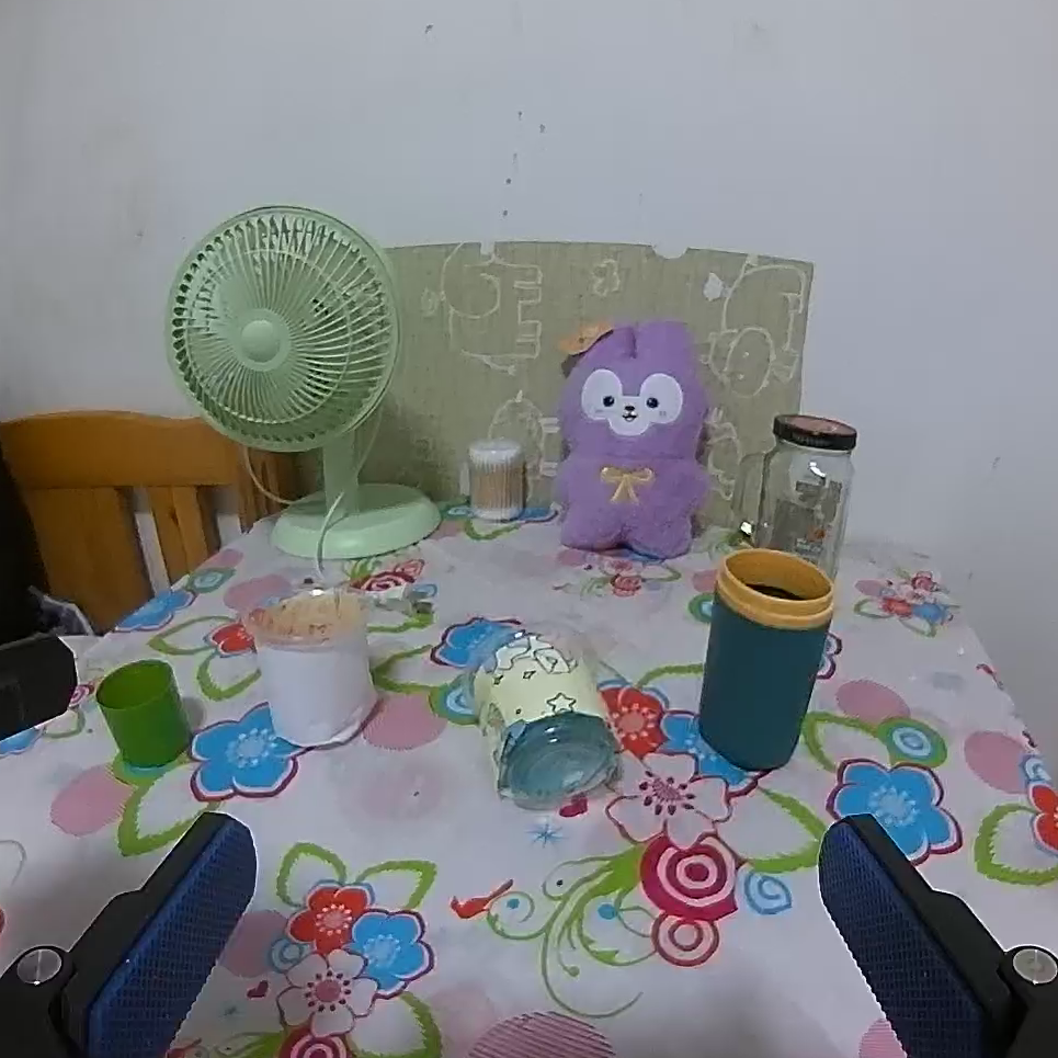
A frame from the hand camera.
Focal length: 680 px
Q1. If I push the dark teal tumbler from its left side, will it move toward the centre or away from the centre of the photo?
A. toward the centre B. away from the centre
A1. B

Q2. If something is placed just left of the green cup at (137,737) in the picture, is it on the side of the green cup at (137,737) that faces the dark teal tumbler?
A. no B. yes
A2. A

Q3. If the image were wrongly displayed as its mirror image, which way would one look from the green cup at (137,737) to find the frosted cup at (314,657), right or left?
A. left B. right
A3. A

